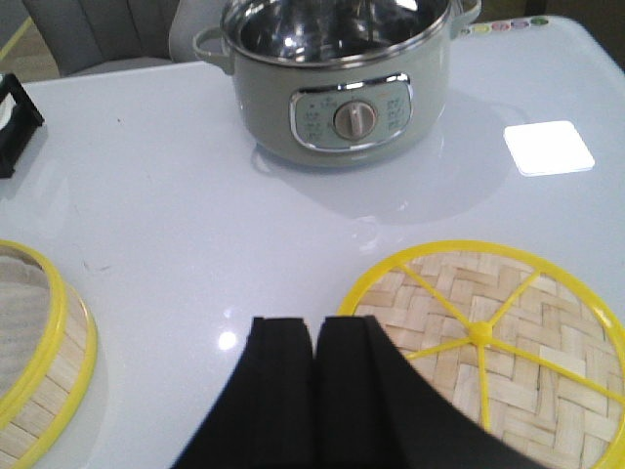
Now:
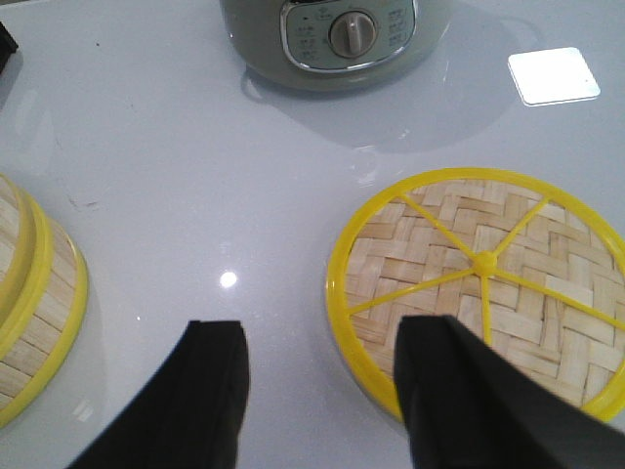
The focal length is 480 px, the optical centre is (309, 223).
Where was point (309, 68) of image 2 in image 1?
[314, 148]
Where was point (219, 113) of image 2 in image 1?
[229, 185]
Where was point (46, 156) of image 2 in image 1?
[64, 222]
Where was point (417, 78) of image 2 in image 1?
[414, 156]
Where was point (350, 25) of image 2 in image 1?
[352, 113]
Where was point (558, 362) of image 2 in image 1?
[554, 432]
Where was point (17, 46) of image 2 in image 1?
[42, 119]
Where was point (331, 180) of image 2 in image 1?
[334, 249]
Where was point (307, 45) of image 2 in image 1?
[313, 128]
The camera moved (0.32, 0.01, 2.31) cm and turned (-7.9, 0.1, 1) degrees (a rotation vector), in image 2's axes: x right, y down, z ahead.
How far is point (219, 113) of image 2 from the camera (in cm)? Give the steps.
Match in image 1: (229, 185)
Lens distortion: small
Corrected for the turn = (229, 185) rotated by (7.9, -0.1, -1) degrees = (225, 119)
Parallax in x = 225 − 219 = 6 px, too small to triangulate
Depth ≈ 52.1 cm
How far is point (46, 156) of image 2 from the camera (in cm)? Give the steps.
Match in image 1: (64, 222)
Lens distortion: small
Corrected for the turn = (64, 222) rotated by (7.9, -0.1, -1) degrees = (60, 160)
Parallax in x = 60 − 46 = 14 px
Pixels from centre = 60 − 309 = -249 px
Depth = (focal length × move right − pixels from centre × move ahead) ÷ parallax = (480 × 0.32 − (-249) × 2.31) ÷ 14 = (153.6 − (-575.19)) ÷ 14 = 728.79 ÷ 14 = 52.1 cm
